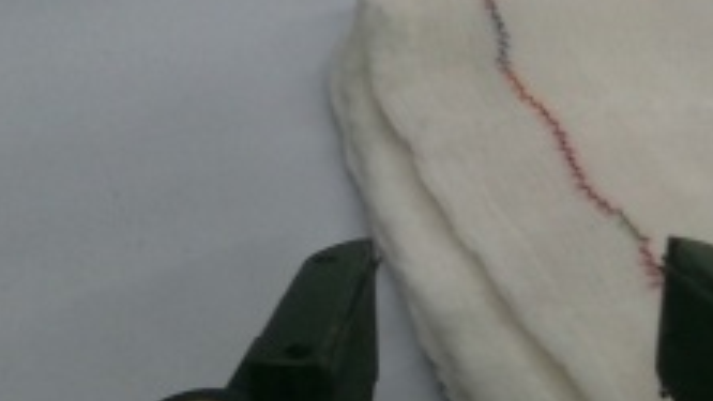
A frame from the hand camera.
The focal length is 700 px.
Estimate how far from the lens point 24,315 is.
14.0 cm
Need depth of point 399,245 from the camera.
14.7 cm
what is distance of point 701,133 to the camera
16.2 cm
For my depth test, please say which of point 236,14 and point 692,380 is the farther object.
point 236,14
i need the depth for point 547,229
14.3 cm
Calculate the distance from point 701,133 to point 24,315.
15.3 cm
